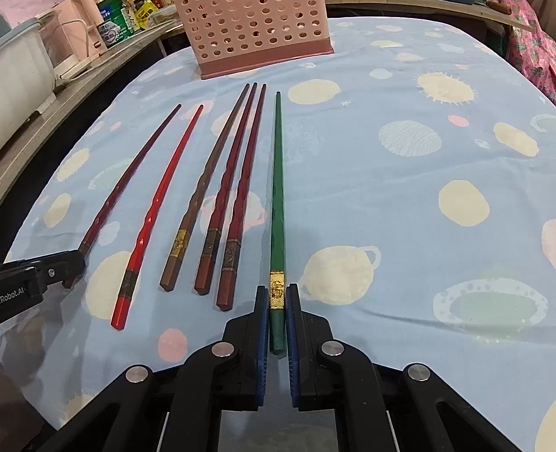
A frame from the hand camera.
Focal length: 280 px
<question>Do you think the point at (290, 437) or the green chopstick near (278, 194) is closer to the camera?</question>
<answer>the point at (290, 437)</answer>
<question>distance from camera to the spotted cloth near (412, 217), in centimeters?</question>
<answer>14.5 centimeters</answer>
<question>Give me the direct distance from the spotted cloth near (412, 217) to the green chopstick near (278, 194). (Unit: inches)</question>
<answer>3.2 inches</answer>
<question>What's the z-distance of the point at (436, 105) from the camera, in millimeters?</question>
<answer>203 millimeters</answer>
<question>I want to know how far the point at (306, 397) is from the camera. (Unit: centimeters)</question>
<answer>6.2 centimeters</answer>
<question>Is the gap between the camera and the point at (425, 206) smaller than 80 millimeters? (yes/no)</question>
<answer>no</answer>
